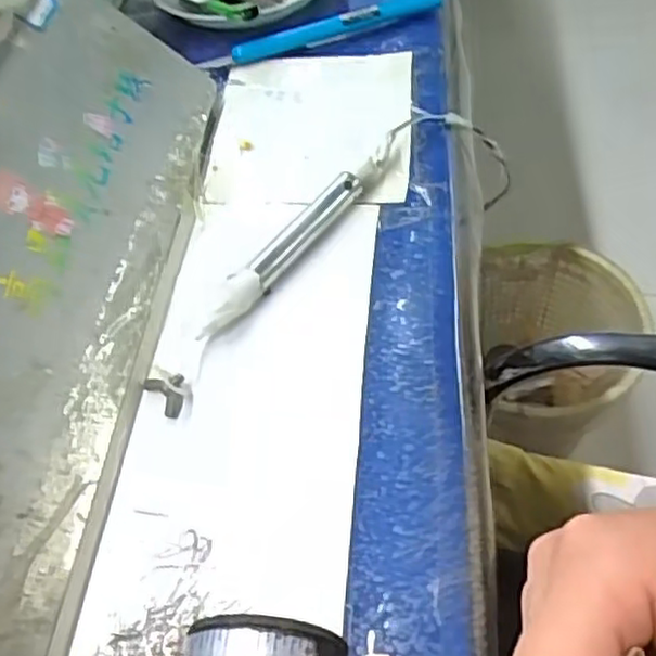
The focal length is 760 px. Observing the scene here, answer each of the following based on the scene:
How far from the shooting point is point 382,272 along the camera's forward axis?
36.4cm

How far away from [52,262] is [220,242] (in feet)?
0.305

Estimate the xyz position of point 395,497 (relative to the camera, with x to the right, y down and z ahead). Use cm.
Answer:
(2.6, 6.5, 29.2)

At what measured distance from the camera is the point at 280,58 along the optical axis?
48.4 centimetres

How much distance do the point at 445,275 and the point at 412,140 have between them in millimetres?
100

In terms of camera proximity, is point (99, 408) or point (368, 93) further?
point (368, 93)

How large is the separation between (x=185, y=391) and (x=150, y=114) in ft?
0.522

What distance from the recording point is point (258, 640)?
20.0 centimetres

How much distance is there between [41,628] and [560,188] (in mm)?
1591

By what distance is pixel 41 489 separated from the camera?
10.89 inches

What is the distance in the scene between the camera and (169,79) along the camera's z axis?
0.426 metres

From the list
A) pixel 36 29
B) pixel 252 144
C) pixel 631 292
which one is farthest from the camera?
pixel 631 292

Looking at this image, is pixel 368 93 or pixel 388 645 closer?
pixel 388 645

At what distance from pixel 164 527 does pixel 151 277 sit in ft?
0.393

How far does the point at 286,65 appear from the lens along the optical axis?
18.75 inches

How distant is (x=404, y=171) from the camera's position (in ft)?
1.337

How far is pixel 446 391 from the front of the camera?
318mm

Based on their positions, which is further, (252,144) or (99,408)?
(252,144)

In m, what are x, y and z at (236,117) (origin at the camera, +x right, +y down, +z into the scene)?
(-0.052, -0.121, 0.440)

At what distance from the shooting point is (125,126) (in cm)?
38.2

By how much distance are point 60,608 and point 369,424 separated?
0.440 ft

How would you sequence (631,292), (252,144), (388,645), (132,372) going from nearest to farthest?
(388,645)
(132,372)
(252,144)
(631,292)

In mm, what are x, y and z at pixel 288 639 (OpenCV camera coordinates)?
(-10, 83, 202)
